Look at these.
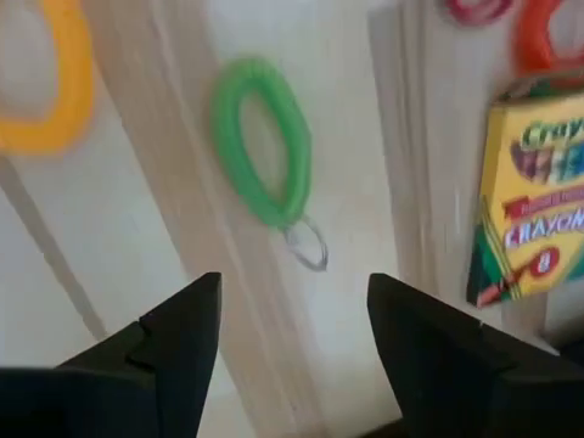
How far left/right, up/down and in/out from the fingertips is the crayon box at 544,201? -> 11.6 centimetres to the right, then 0.3 centimetres up, then 7.1 centimetres forward
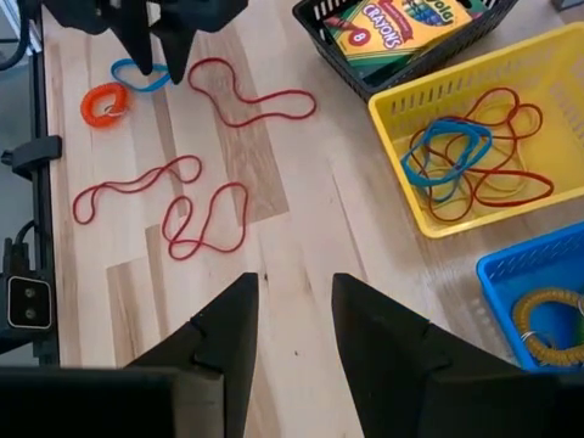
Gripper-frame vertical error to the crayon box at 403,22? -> 9.4 centimetres up
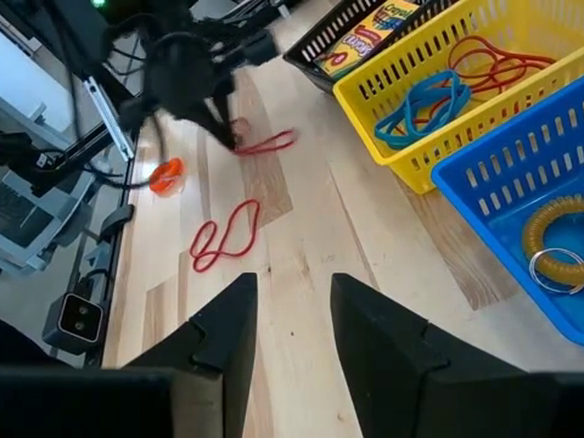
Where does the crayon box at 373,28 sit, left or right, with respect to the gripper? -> right
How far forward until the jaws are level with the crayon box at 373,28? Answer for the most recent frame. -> around 32.2 centimetres
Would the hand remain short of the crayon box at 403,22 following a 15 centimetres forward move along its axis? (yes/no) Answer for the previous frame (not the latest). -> yes
